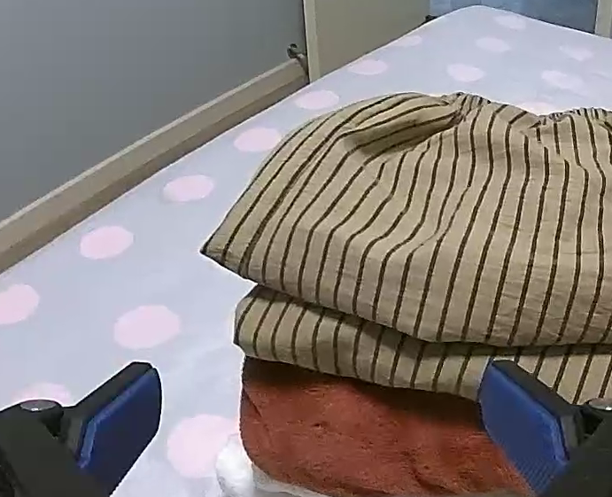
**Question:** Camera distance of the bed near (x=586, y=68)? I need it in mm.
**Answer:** 1135 mm

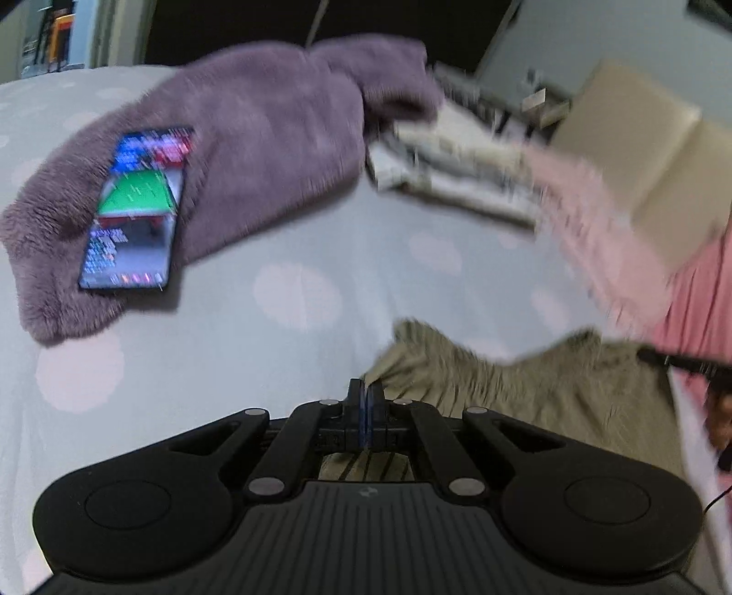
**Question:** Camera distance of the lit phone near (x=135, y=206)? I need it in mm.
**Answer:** 204 mm

